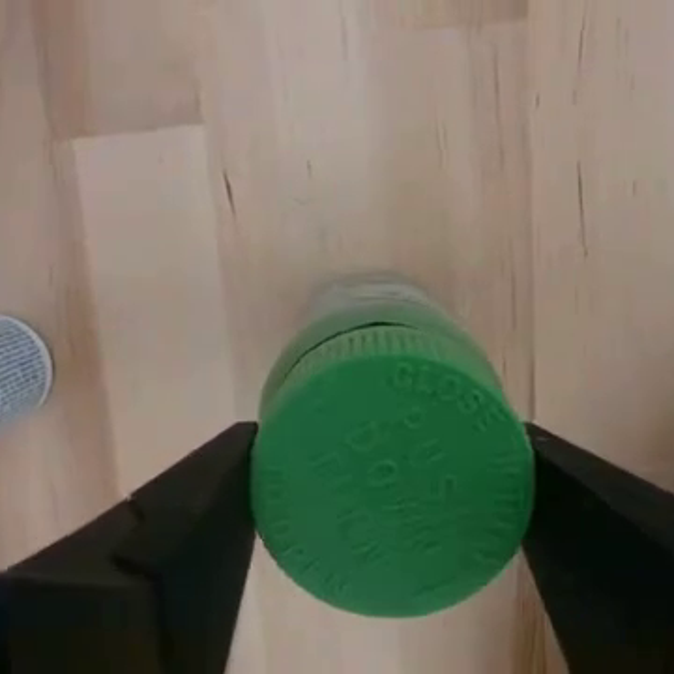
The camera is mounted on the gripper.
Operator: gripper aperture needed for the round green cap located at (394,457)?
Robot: The span of the round green cap located at (394,457) from edge to edge is 4.0 cm.
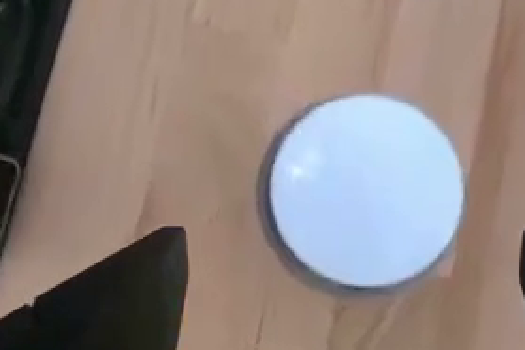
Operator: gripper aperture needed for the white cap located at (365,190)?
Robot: The span of the white cap located at (365,190) from edge to edge is 4.9 cm.
